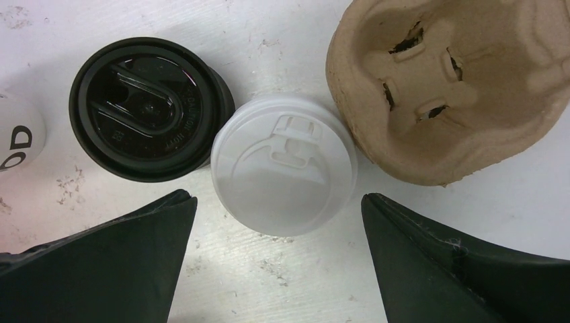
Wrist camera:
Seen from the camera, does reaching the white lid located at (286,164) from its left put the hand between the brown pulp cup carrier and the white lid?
no
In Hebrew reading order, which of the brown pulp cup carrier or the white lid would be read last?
the white lid
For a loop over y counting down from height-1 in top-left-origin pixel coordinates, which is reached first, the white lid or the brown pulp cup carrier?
the white lid
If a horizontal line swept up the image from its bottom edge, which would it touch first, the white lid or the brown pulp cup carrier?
the white lid
